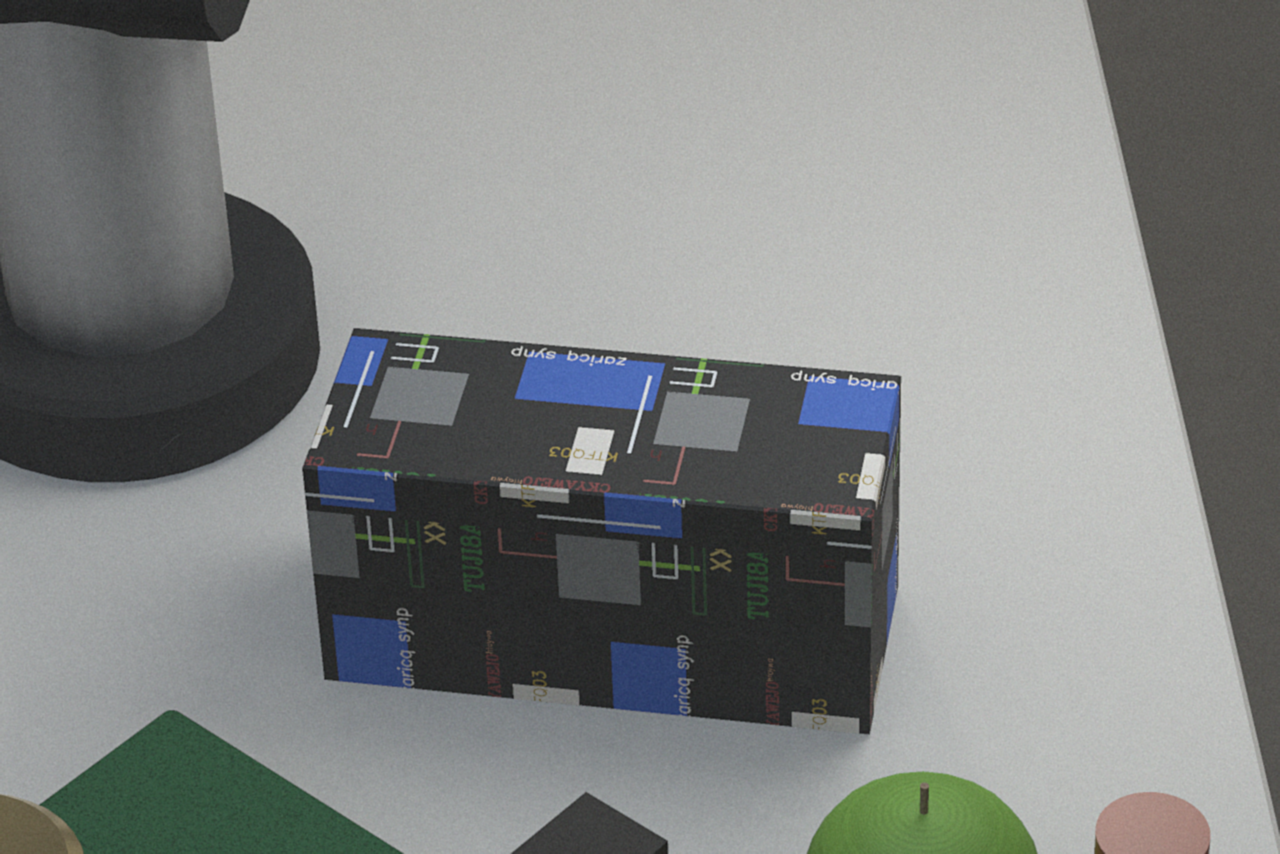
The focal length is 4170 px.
Question: the box seen at (607,528) further than 2.8 meters from cam
Answer yes or no.
Answer: No

Question: How far is the surface at (709,600) to the box seen at (607,528) in meters?
Answer: 0.04 meters

Question: the depth at the surface at (430,725) in meters?
Answer: 1.29 meters

Question: More than 0.6 meters between the camera and the surface at (23,165)? Answer yes or no.
Answer: Yes

Question: How far does the camera sit from the surface at (709,600) in meters?
Answer: 1.26 meters

Question: Quick one: depth of the surface at (219,90) in meters?
Answer: 1.56 meters

